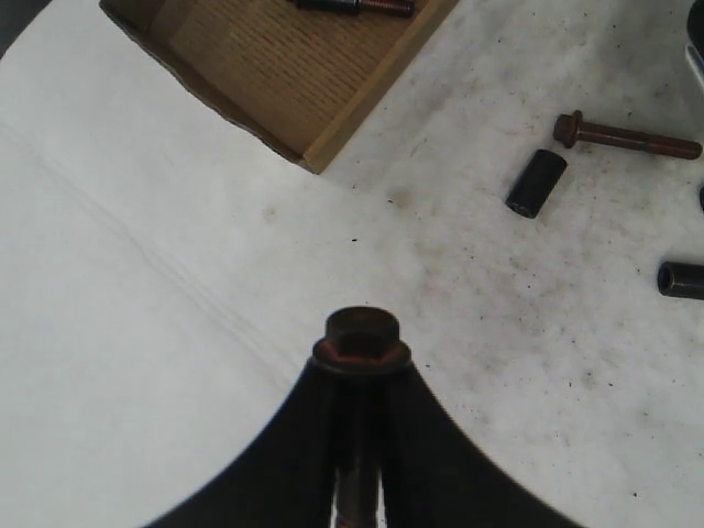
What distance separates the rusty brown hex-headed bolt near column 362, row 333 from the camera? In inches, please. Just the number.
4.2
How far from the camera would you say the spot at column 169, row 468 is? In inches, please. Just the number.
12.3
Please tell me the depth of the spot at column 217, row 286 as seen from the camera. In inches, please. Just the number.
12.5
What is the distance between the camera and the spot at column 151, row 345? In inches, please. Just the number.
12.6
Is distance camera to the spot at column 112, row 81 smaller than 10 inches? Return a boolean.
False
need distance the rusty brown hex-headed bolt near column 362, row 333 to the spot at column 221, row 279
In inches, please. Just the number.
8.9
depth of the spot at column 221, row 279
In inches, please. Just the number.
12.5
